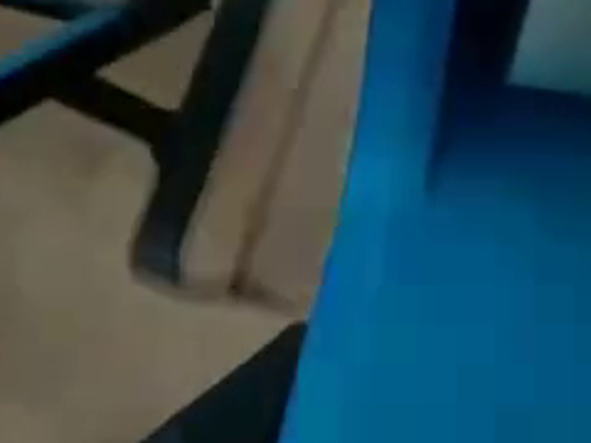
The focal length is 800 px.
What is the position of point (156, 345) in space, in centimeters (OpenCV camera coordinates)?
(-5.8, 5.4, 36.1)

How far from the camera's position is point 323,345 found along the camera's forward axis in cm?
7.3

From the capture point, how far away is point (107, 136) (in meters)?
0.40

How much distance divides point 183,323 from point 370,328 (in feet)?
0.96

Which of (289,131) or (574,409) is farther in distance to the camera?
(289,131)

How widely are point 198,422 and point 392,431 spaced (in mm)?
19

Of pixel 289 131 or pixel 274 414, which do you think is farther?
pixel 289 131

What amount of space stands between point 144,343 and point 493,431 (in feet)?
1.02

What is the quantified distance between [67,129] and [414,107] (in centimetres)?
35.2

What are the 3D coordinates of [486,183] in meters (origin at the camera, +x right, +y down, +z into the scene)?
(0.020, -0.004, 0.081)

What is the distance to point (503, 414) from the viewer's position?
2.67 inches

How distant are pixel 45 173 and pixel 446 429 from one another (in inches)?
14.48

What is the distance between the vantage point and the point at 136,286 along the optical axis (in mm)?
371

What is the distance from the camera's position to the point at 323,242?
1.094 ft

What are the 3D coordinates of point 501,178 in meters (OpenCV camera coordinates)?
(0.021, -0.004, 0.081)

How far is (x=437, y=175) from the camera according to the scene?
0.08m

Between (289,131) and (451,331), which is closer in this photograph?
(451,331)

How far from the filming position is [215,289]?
1.158 ft

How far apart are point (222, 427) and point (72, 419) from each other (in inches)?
12.58

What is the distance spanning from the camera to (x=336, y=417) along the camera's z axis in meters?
0.07

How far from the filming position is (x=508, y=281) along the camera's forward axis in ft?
0.24
